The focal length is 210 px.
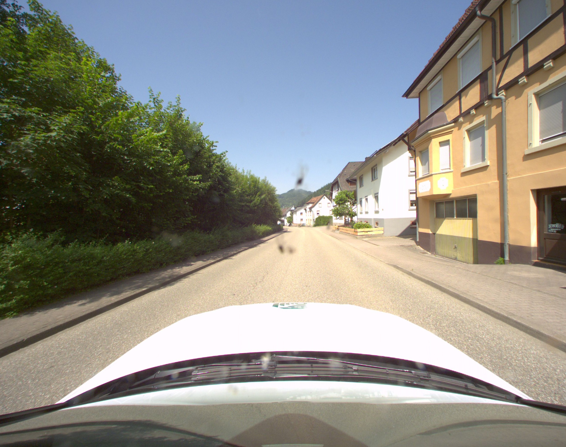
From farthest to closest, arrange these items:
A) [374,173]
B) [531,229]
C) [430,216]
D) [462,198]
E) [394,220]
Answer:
[374,173] → [394,220] → [430,216] → [462,198] → [531,229]

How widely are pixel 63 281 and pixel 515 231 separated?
12.7 metres

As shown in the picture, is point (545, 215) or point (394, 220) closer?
point (545, 215)

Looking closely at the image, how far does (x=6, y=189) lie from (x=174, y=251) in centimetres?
514

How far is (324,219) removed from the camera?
243 ft

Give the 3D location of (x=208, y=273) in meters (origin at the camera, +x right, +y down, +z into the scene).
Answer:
(-2.84, 1.82, 7.65)

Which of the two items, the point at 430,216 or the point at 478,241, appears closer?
the point at 478,241

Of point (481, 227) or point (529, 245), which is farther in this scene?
point (481, 227)

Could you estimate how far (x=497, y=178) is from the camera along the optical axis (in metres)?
7.42

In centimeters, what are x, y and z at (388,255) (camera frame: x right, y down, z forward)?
(460, 148, 961)

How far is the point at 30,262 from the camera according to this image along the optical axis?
4.27 metres

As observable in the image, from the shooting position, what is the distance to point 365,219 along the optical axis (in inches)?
928

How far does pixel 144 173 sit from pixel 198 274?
15.2 feet

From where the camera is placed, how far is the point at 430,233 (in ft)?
37.8

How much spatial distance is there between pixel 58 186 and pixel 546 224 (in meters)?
14.4

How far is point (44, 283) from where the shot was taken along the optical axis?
14.6 feet

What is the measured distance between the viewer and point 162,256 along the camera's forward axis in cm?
793

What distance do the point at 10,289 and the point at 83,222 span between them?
433 centimetres

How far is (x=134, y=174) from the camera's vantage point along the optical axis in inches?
324

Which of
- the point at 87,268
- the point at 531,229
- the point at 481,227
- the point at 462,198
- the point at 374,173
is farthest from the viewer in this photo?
the point at 374,173

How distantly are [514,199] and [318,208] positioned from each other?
72177 mm

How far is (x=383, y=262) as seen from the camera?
26.9 ft

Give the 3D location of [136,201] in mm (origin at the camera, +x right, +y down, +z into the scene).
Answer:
(-6364, -880, 8974)
